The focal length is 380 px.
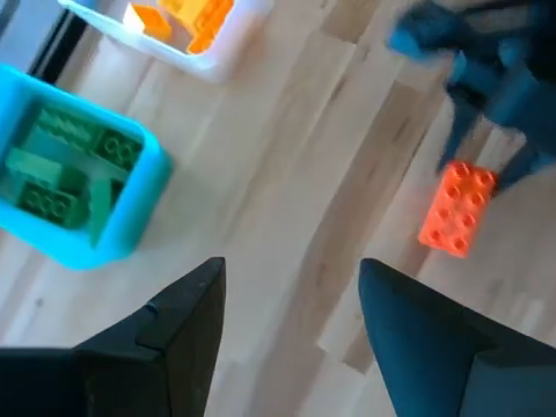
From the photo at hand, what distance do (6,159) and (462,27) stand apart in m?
0.424

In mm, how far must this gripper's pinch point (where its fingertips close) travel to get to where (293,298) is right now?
214

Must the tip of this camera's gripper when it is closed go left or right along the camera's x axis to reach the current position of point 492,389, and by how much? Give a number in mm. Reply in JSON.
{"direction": "right", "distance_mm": 26}

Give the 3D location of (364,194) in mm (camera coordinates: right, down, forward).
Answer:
(72, -12, 319)

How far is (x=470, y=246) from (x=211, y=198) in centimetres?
22.0

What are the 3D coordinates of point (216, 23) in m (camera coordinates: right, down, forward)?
(-0.057, -0.170, 0.344)

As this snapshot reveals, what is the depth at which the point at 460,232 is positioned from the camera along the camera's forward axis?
27.8 centimetres

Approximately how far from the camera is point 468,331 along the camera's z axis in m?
0.067

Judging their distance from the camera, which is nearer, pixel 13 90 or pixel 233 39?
pixel 233 39

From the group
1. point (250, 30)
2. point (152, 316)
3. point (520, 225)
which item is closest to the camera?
point (152, 316)

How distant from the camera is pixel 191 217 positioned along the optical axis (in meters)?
0.343

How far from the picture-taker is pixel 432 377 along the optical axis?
0.232ft

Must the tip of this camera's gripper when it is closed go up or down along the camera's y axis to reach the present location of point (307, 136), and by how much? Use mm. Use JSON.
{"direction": "up", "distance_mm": 84}

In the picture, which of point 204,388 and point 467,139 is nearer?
point 204,388

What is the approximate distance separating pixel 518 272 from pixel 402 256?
0.085 meters

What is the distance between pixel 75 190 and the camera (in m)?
0.358

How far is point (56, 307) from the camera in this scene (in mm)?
353

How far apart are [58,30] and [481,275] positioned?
46.3cm

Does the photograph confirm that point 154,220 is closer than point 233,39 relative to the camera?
No

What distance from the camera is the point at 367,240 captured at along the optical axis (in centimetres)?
31.3

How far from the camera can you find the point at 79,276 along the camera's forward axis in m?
0.354

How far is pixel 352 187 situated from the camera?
1.055 feet

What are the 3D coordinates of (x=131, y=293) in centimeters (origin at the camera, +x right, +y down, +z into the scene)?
(-13.6, 7.9, 34.2)

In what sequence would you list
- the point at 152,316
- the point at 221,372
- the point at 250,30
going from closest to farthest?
the point at 152,316, the point at 221,372, the point at 250,30

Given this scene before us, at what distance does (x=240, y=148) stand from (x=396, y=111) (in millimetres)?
140

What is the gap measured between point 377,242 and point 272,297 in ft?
0.322

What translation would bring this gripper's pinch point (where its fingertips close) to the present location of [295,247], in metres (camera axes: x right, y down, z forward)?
(0.009, 0.013, 0.212)
